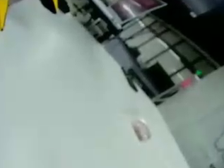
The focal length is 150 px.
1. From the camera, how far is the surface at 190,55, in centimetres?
384.9 centimetres, roughly.
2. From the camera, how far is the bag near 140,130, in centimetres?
41.6 centimetres, roughly.
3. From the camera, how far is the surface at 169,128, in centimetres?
256.9 centimetres, roughly.
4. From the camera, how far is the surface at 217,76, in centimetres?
252.1 centimetres, roughly.
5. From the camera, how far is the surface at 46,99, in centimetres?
20.5 centimetres, roughly.
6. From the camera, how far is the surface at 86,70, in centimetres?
40.7 centimetres, roughly.
